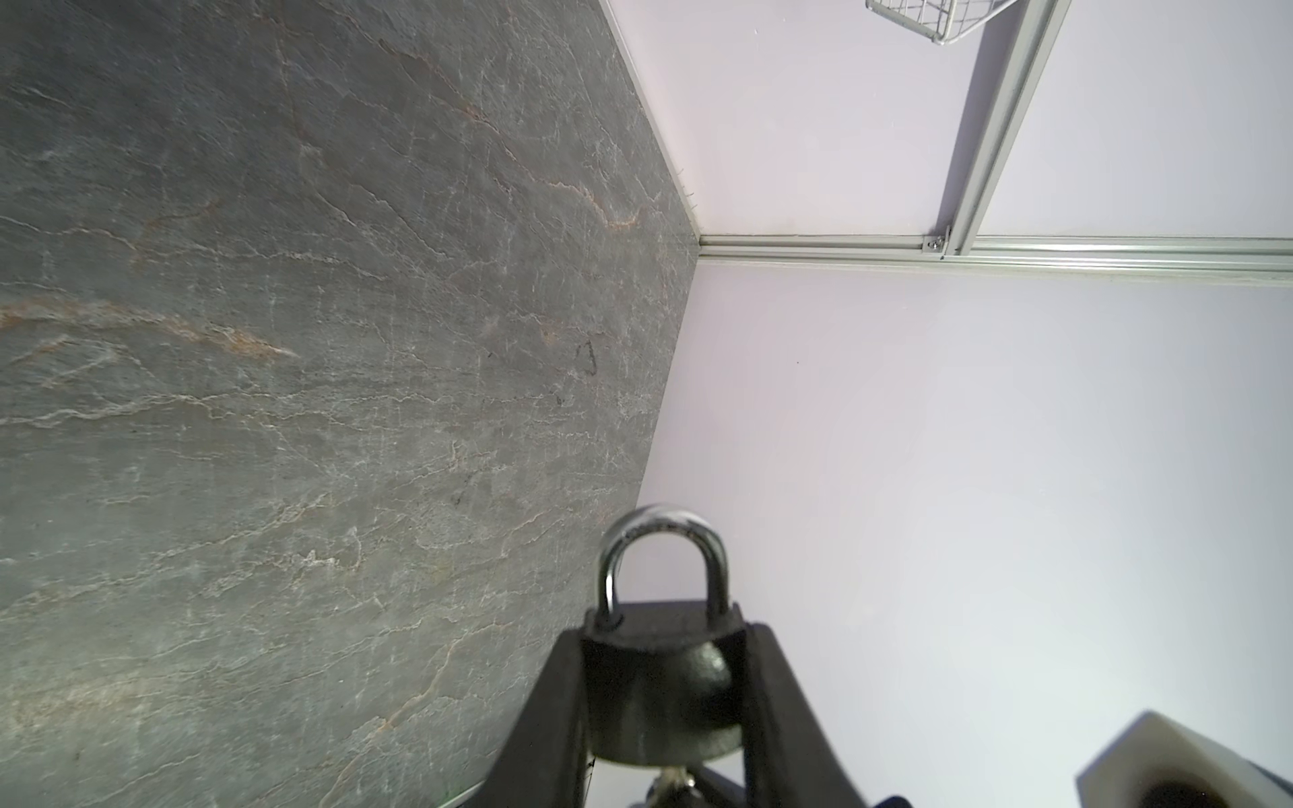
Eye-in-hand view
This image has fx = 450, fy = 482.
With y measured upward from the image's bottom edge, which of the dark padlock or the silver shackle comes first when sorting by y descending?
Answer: the silver shackle
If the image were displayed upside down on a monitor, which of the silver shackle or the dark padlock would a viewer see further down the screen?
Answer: the silver shackle
